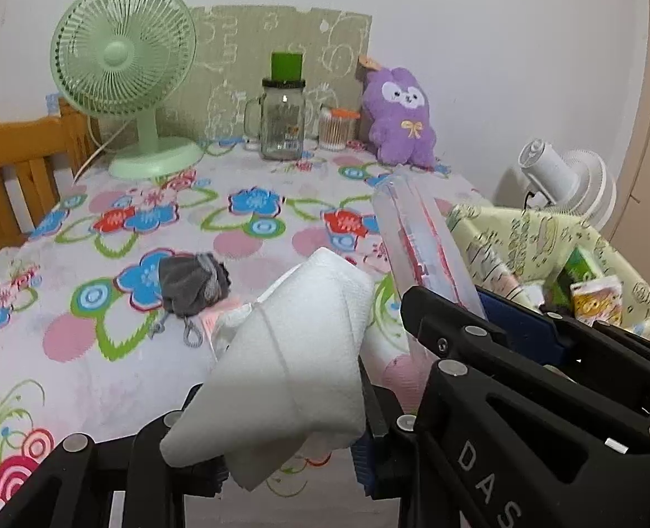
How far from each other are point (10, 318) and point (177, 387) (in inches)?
8.04

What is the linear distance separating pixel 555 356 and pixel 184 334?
0.812ft

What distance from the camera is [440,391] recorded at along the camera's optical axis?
0.065m

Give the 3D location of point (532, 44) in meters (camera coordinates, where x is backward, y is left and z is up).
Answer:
(-0.618, -0.550, 0.554)

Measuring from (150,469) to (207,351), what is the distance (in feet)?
0.649

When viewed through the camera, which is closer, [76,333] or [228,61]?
[76,333]

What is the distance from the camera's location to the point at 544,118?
0.755m

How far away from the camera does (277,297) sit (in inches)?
3.65

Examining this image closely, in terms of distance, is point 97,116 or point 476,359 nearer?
point 476,359

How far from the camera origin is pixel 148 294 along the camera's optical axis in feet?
0.921

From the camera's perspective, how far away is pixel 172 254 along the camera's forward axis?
332 millimetres

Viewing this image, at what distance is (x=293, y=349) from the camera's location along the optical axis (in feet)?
0.246

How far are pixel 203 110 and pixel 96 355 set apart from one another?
0.542 m

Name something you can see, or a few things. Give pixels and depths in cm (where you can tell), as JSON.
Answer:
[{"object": "grey rolled sock", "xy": [192, 283], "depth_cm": 25.4}, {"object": "green fan", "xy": [125, 69], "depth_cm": 33.7}, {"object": "flowered tablecloth", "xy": [75, 369], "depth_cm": 20.5}, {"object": "purple plush", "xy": [400, 116], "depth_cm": 57.3}, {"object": "pink pack", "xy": [219, 319]}, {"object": "glass jar", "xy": [283, 119]}]

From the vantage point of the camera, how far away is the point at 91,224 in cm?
36.3

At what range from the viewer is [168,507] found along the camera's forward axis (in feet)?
0.148

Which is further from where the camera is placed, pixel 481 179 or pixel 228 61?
pixel 481 179

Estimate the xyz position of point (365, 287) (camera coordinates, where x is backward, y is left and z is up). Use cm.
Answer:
(-11.2, -1.3, -0.8)
